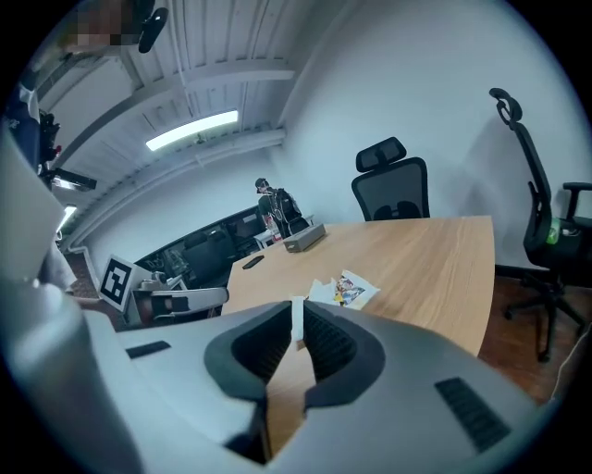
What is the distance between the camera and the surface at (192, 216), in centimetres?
It's roughly 244.8 centimetres from the lens.
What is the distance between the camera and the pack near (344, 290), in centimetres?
It's roughly 23.6 centimetres from the lens.
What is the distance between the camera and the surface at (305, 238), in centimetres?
It's roughly 71.7 centimetres from the lens.
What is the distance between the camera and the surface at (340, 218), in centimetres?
It's roughly 202.5 centimetres from the lens.
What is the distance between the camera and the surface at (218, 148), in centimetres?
It's roughly 200.4 centimetres from the lens.
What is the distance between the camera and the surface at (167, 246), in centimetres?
It's roughly 231.2 centimetres from the lens.
